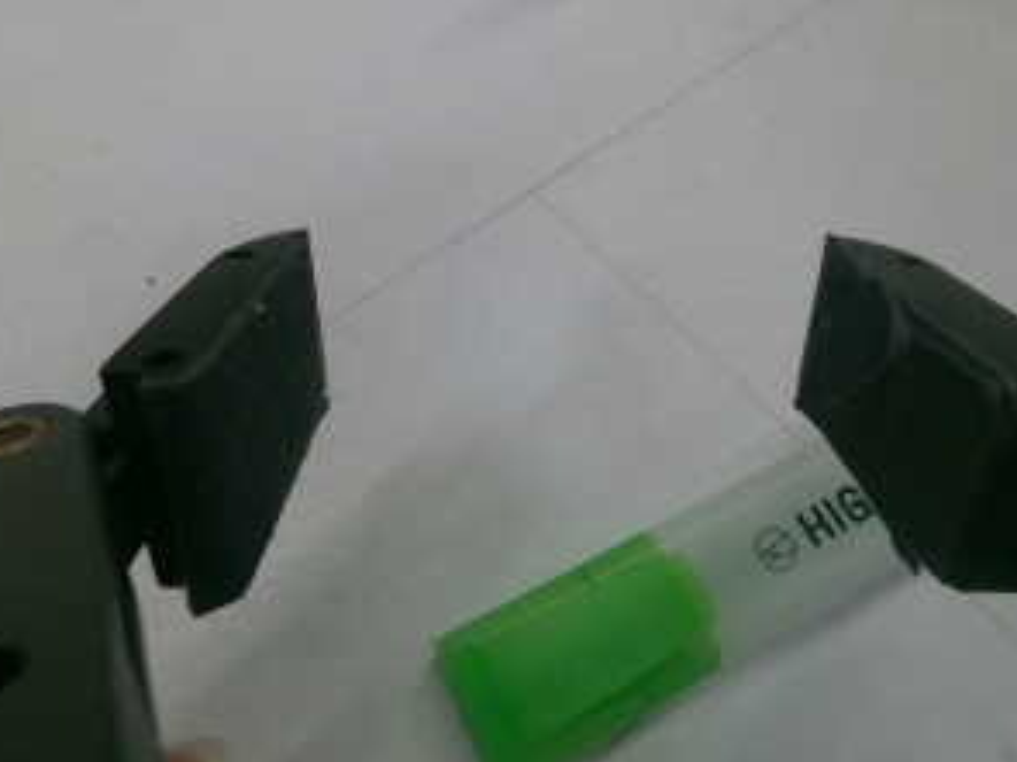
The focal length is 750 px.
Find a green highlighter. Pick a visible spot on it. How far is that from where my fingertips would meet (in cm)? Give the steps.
Where the fingertips would meet: at (547, 323), depth ≈ 10.8 cm
Green highlighter: at (667, 608), depth ≈ 12.1 cm
Forward = object depth - fingertip depth = 12.1 - 10.8 = 1.3 cm
Right of the fingertips ≈ 2.0 cm
Down from the fingertips ≈ 4.6 cm
Distance = √(forward² + right² + down²) = √(1.3² + 2.0² + 4.6²) = 5.2 cm
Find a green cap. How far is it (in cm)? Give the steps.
Location: (570, 656)
Opposite edges: (462, 720), (703, 595)
Size in pixels = √((703 - 462)² + (720 - 595)²) = 271 px
Real size ≈ 4.3 cm
Depth = focal length · real size / size in pixels = 750 · 4.3 / 271 = 11.9 cm
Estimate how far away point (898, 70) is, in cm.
20.0
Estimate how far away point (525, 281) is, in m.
0.165
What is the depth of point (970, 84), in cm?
20.0
